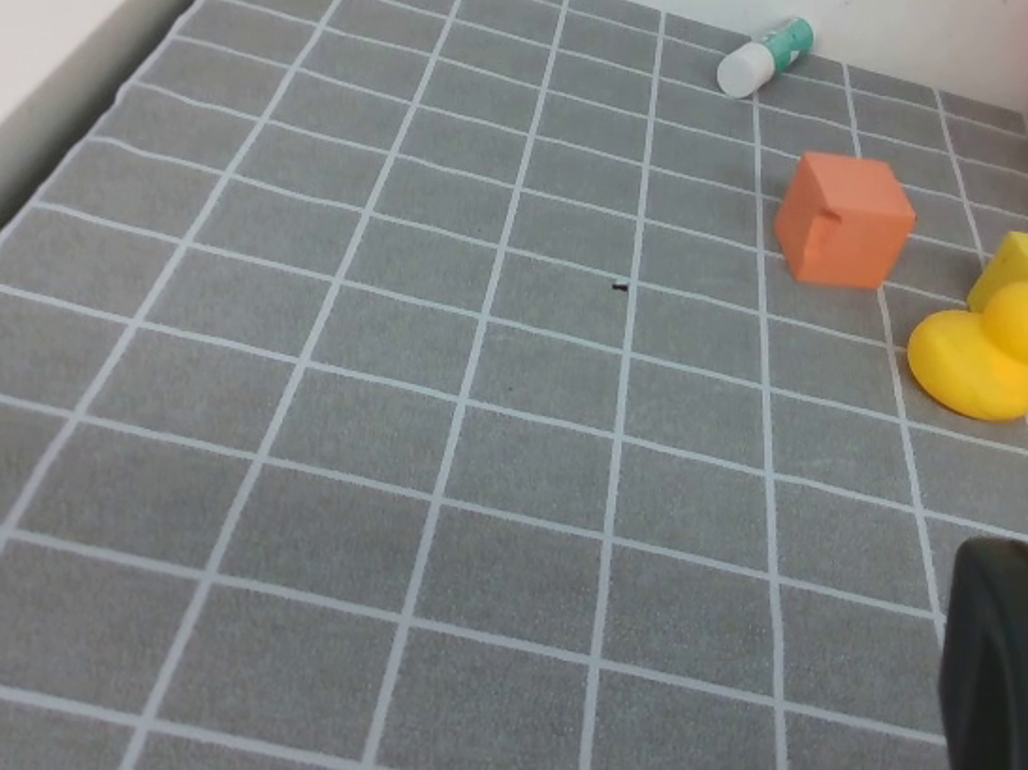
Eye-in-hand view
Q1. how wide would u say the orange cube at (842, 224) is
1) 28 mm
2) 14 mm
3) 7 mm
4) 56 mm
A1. 4

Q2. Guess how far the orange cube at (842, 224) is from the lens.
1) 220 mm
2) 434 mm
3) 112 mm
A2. 2

